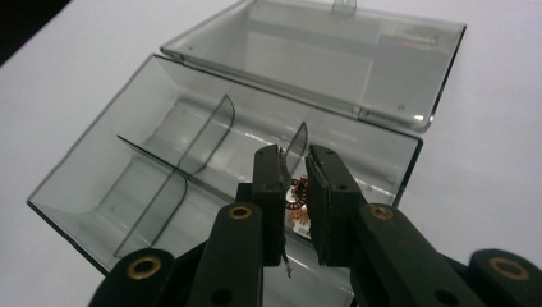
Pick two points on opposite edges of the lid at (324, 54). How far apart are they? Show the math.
Actual size ~ 20.4 cm
Opposite edges: (196, 28), (445, 79)
Size in pixels = sqrt((445 - 196)**2 + (79 - 28)**2) = 254 px
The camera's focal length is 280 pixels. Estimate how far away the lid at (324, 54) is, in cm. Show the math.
Distance from the camera = focal length * actual size / size in pixels = 280 * 20.4 / 254 = 22.5 cm
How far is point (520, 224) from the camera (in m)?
0.14
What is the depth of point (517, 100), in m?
0.17
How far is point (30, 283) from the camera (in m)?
0.19
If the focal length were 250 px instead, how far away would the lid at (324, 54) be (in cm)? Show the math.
Distance from the camera = focal length * actual size / size in pixels = 250 * 20.4 / 254 = 20.1 cm
